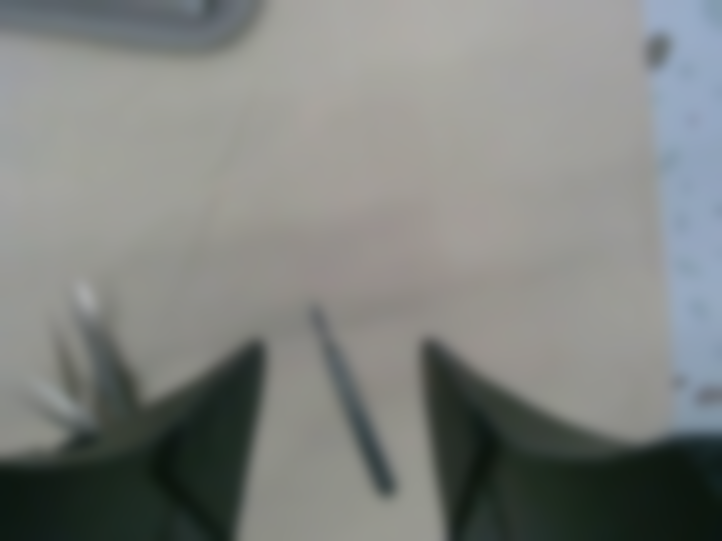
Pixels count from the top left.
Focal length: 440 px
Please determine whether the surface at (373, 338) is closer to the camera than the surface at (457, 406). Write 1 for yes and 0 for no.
0
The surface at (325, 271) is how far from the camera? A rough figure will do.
Maybe 23 cm.
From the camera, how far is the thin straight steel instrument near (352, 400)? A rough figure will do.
25 cm from the camera.
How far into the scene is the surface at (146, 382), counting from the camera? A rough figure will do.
Somewhere near 24 cm.
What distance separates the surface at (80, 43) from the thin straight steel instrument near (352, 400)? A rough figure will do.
Looks like 23 cm.
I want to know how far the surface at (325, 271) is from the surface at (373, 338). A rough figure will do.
My estimate is 5 cm.
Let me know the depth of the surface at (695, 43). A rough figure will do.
It's roughly 23 cm from the lens.
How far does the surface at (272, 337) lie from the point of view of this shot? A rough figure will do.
The camera is 24 cm from the surface at (272, 337).
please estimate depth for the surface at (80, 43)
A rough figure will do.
21 cm.
